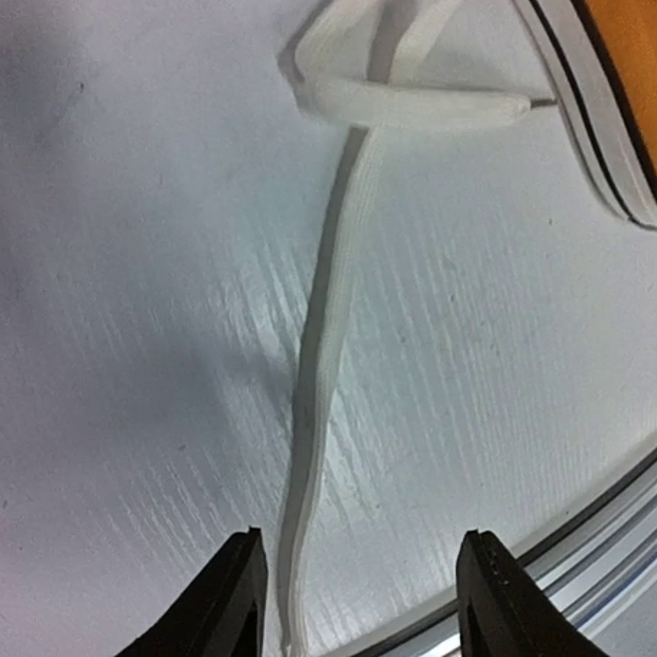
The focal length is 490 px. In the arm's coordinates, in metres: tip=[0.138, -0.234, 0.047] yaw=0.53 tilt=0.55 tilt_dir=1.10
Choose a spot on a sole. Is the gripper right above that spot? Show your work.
Sole: at (551, 9)
Where the gripper would land: (293, 457)
Error right in the picture ~ 0.083 m
Error up in the picture ~ 0.139 m
Picture right, in the arm's axes = (cos(yaw), sin(yaw)) = (cos(0.53), sin(0.53)) = (0.863, 0.506)
Picture up, in the arm's axes = (-sin(yaw), cos(yaw)) = (-0.506, 0.863)
Move = error right * picture right + error up * picture up = 0.083 * (0.863, 0.506) + 0.139 * (-0.506, 0.863) = (0.001, 0.162) m
Goal = tip + move = (0.138, -0.234) + (0.001, 0.162) = (0.139, -0.072) m
Distance to move = sqrt(0.001**2 + 0.162**2) = 0.162 m
Lined up (within 0.02 m)? 0.162 >= 0.02, so no
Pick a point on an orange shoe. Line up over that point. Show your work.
Orange shoe: at (647, 46)
Where the gripper would land: (293, 457)
Error right in the picture ~ 0.098 m
Error up in the picture ~ 0.124 m
Picture right, in the arm's axes = (cos(yaw), sin(yaw)) = (cos(0.53), sin(0.53)) = (0.863, 0.506)
Picture up, in the arm's axes = (-sin(yaw), cos(yaw)) = (-0.506, 0.863)
Move = error right * picture right + error up * picture up = 0.098 * (0.863, 0.506) + 0.124 * (-0.506, 0.863) = (0.022, 0.157) m
Goal = tip + move = (0.138, -0.234) + (0.022, 0.157) = (0.160, -0.077) m
Distance to move = sqrt(0.022**2 + 0.157**2) = 0.159 m
Lined up already (within 0.02 m)? 0.159 >= 0.02, so no
